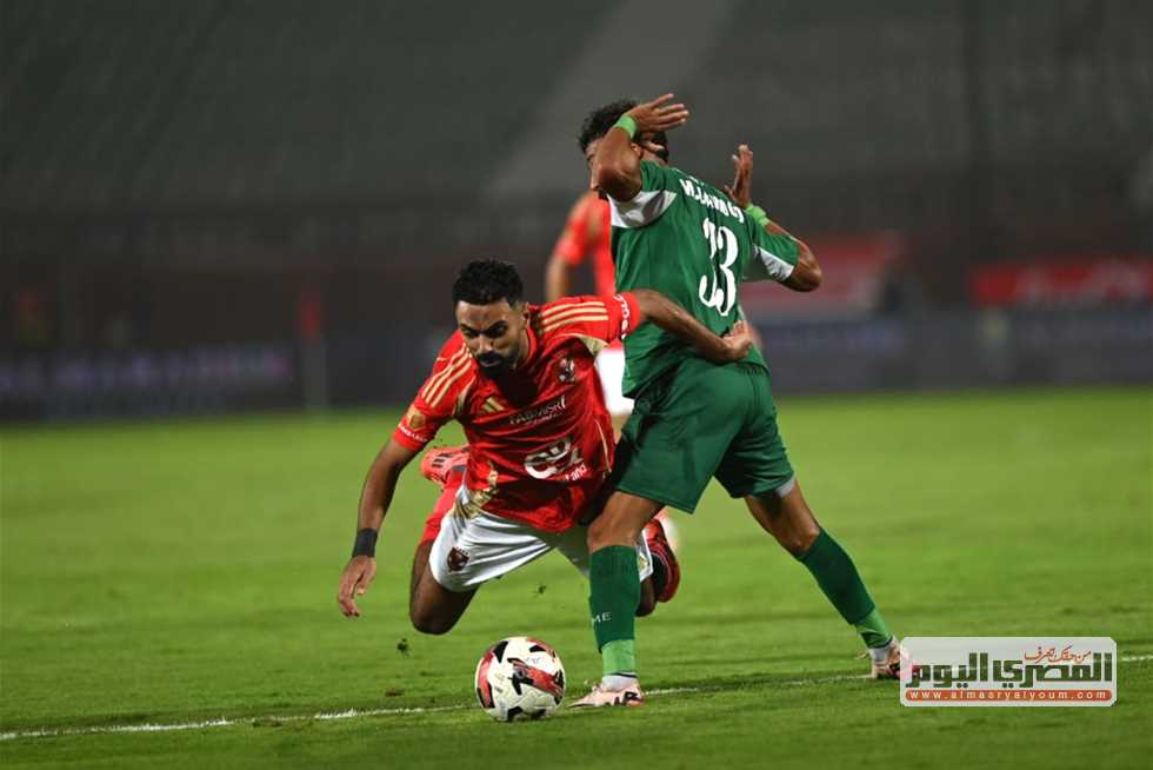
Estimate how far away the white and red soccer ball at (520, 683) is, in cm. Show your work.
Edges: (474, 678), (566, 678)
Actual size ≈ 32.1 cm
Size in pixels = 566 − 474 = 92 px
Focal length ≈ 3790 px
Distance from the camera = focal length × actual size ÷ size in pixels = 3790 × 32.1 ÷ 92 = 1322.4 cm
